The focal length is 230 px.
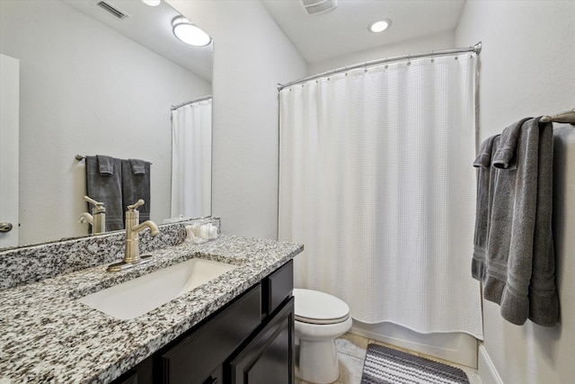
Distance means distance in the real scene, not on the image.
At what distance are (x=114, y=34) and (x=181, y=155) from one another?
0.53 metres

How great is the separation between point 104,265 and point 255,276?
54cm

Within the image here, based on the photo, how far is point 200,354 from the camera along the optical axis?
1.80 feet

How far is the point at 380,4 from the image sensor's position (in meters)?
1.64

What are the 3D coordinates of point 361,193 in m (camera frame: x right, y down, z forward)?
(0.54, 0.01, 1.66)

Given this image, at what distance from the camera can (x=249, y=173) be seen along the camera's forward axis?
156cm

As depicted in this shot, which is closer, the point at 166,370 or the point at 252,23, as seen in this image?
the point at 166,370

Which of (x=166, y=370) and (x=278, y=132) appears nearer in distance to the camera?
(x=166, y=370)

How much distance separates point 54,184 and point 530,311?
1.62 meters

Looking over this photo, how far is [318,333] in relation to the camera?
128 centimetres

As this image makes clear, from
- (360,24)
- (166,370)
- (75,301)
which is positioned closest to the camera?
(166,370)

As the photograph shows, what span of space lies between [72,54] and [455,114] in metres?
1.93

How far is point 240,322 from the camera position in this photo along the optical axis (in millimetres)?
688

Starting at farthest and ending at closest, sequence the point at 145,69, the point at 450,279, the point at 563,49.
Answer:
1. the point at 450,279
2. the point at 145,69
3. the point at 563,49

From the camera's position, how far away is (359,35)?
1.97 m

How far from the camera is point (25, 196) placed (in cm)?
68

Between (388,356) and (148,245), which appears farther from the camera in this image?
(388,356)

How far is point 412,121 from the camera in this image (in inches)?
60.6

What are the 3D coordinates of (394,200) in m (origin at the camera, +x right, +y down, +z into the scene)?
(0.75, 0.06, 1.58)

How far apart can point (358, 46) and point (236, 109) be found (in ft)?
4.78

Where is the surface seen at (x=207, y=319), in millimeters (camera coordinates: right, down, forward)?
(-204, 323, 575)

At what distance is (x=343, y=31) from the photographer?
1.92 meters

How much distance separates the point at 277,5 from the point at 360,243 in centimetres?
185
